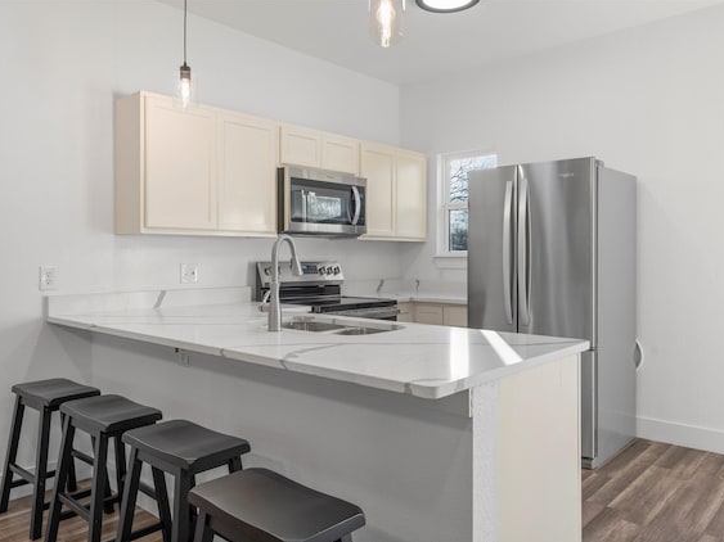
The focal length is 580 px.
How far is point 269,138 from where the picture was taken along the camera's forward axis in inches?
147

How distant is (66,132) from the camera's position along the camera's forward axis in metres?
3.12

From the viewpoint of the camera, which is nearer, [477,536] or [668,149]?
[477,536]

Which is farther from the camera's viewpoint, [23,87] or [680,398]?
[680,398]

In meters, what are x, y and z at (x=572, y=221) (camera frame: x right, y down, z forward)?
(1.19, -0.28, 3.24)

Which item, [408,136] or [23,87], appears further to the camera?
[408,136]

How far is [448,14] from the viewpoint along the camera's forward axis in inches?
144

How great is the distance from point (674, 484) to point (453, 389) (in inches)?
89.2

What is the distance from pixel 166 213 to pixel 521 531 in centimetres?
242

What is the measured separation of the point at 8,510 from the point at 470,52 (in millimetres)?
4011

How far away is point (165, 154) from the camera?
3.20 m

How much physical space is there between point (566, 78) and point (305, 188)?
2043 millimetres

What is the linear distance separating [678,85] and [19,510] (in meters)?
4.38

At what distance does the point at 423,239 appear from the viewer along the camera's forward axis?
194 inches

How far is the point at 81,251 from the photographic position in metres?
3.17

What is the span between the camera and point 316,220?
393 centimetres

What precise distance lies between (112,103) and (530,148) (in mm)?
2858

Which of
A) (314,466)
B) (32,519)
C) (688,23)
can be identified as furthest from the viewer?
(688,23)

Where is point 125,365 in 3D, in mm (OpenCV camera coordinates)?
(-1169, 468, 2904)

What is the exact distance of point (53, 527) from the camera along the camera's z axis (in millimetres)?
2327

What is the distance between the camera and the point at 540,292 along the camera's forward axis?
335 centimetres

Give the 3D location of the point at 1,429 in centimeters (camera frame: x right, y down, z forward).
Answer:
(-179, 79, 294)

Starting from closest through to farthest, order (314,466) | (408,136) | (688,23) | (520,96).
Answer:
(314,466), (688,23), (520,96), (408,136)
